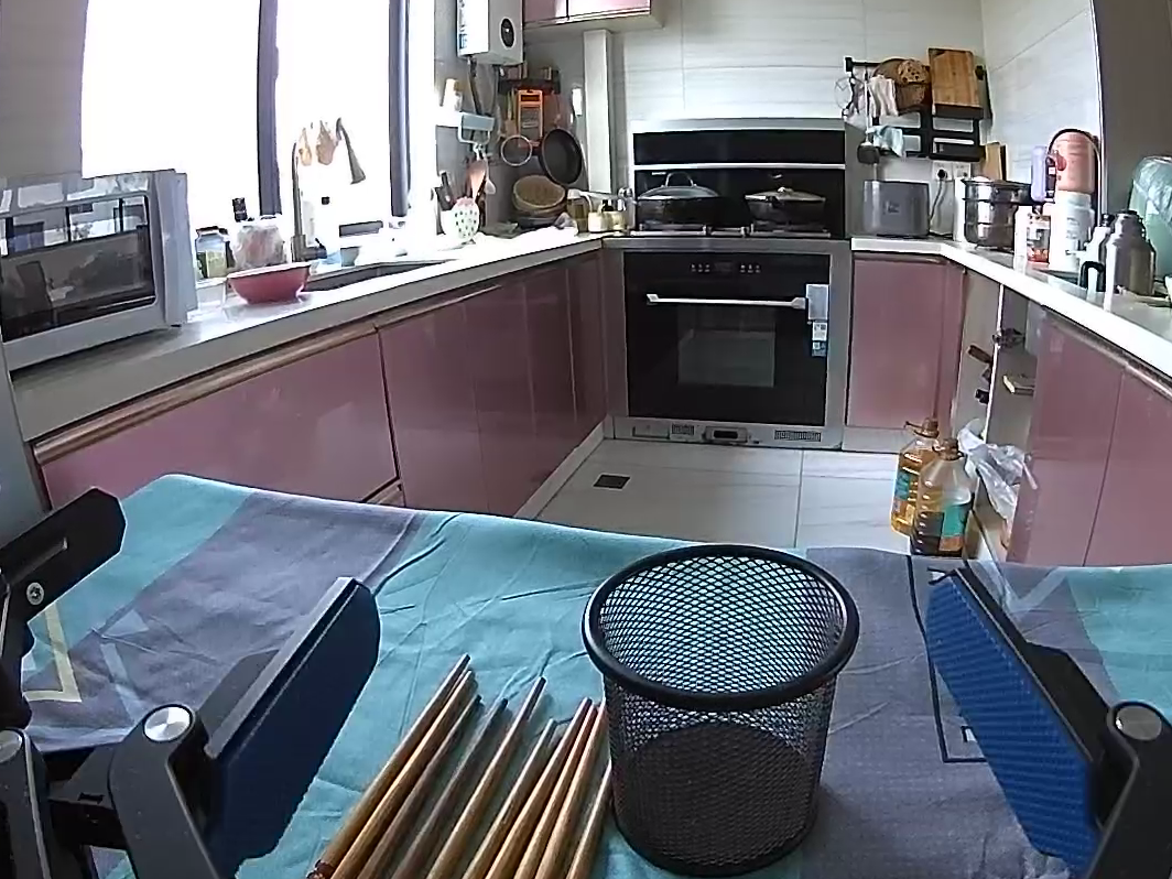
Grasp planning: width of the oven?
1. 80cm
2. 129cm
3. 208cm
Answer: 1
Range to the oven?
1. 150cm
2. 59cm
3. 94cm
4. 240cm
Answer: 4
